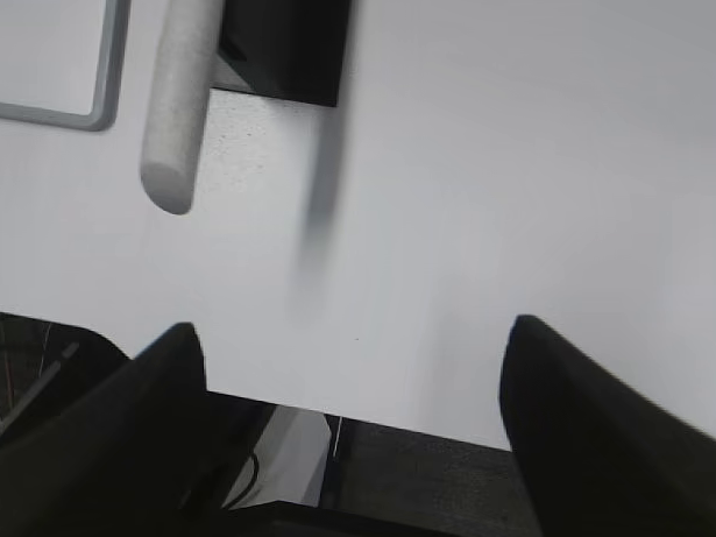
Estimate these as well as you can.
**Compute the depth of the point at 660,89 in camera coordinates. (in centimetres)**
32.5 centimetres

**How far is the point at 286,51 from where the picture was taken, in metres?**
0.319 metres

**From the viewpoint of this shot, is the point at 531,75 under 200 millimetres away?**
no

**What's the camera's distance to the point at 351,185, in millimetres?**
341 millimetres

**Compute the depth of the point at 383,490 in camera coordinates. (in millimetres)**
1083 millimetres

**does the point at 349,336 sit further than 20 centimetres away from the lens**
yes

